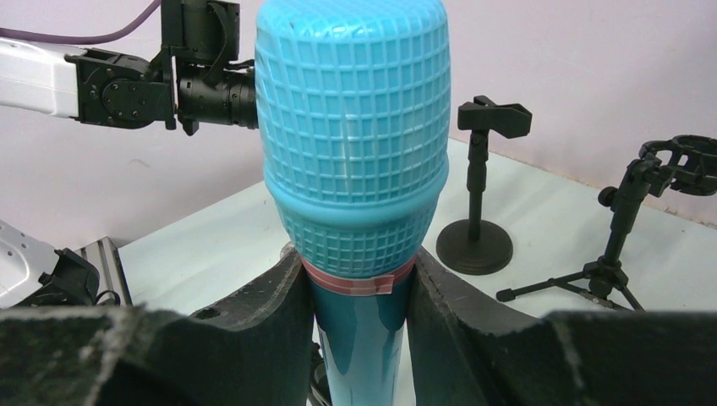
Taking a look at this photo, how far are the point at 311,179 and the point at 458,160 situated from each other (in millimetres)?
726

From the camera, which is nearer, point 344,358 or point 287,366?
point 287,366

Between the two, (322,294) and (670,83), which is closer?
(322,294)

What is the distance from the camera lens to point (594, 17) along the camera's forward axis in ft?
1.733

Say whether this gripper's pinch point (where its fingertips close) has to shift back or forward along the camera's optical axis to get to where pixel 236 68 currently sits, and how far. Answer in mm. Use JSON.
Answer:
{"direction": "forward", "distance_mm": 216}

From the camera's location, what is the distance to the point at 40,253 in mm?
397

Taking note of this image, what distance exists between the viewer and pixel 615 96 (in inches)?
21.87

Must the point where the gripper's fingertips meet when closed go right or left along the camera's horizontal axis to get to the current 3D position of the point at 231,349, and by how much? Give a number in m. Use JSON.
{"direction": "left", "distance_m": 0.017}

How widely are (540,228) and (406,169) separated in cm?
56.2

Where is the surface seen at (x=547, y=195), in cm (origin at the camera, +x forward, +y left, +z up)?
(61.8, -31.7, 1.5)

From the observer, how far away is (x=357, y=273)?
86 mm

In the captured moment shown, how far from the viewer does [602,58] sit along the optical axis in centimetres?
54.5

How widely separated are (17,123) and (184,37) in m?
0.462

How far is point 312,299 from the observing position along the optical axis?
4.50 inches

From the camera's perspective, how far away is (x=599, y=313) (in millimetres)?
34

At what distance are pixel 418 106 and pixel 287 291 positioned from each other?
0.056 metres

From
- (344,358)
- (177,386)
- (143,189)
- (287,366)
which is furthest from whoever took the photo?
(143,189)

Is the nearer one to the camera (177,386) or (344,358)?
(177,386)

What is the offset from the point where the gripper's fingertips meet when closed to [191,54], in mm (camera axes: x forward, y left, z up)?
(187, 158, 157)

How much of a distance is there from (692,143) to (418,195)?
16.78 inches

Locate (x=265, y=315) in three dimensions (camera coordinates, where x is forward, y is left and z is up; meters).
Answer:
(0.073, 0.019, -0.022)

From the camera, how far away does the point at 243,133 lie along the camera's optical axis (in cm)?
80.9

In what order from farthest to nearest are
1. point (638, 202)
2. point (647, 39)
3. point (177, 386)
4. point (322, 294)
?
point (647, 39) > point (638, 202) > point (322, 294) > point (177, 386)

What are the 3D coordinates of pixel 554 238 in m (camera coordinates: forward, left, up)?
(0.538, -0.287, -0.050)

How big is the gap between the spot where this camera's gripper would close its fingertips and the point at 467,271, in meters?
0.395

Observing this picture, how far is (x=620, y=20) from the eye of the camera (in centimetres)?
50.6

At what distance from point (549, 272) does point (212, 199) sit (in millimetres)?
690
